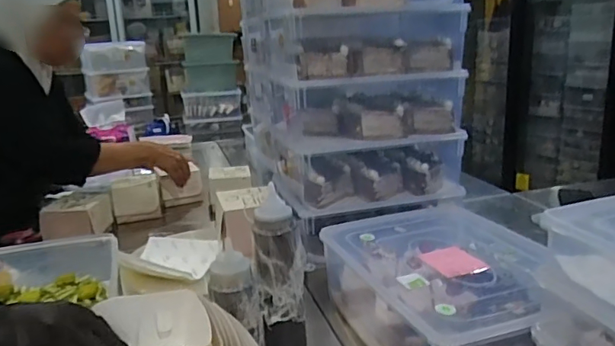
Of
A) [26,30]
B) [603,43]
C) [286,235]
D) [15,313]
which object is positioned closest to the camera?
[15,313]

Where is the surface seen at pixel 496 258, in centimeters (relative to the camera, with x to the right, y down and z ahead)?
(28.2, 12.8, 74.7)

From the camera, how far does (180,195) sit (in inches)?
55.29

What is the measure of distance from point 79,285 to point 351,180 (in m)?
0.53

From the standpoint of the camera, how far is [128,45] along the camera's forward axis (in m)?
2.38

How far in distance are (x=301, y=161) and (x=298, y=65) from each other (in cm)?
17.9

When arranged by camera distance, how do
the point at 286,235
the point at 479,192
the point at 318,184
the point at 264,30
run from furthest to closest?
the point at 479,192
the point at 264,30
the point at 318,184
the point at 286,235

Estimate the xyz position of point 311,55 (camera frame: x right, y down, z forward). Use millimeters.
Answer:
(7, -218, 913)

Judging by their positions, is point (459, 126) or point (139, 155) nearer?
point (459, 126)

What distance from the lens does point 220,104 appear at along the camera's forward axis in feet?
7.84

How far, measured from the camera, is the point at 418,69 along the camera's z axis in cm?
94.7

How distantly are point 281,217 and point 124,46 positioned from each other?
2.01 meters

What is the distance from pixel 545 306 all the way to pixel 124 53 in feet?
7.51

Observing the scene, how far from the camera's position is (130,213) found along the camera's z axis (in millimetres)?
1264

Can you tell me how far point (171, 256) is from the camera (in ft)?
3.00

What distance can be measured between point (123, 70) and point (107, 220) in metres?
1.37

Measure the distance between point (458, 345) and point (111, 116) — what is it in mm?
1949

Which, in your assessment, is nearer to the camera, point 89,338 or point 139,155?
point 89,338

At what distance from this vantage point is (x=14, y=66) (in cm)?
123.3

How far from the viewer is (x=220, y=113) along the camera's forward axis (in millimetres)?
2394

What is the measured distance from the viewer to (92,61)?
92.49 inches

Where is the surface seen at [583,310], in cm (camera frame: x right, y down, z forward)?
(26.7, 13.3, 48.7)

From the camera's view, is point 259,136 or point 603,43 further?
point 603,43
